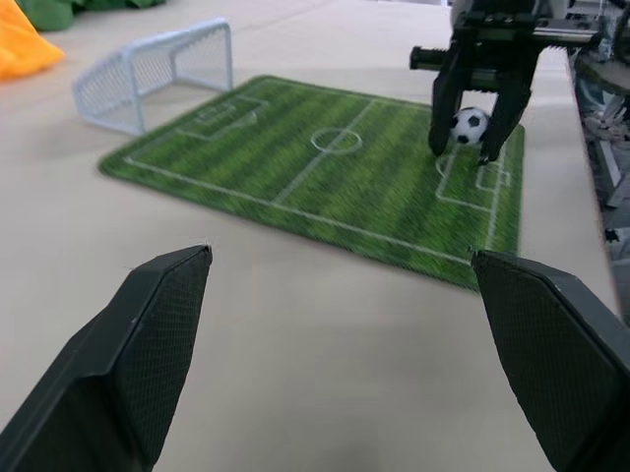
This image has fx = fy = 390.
Q1. whats closer to the camera the surface at (503, 319) or the surface at (391, 171)
A1. the surface at (503, 319)

Q2. Less than 90 centimeters between the lens and the surface at (64, 25)? True or false?
A2. true

Q3. Is the surface at (439, 202) at less than 10 centimeters from the camera? True or false?
A3. false

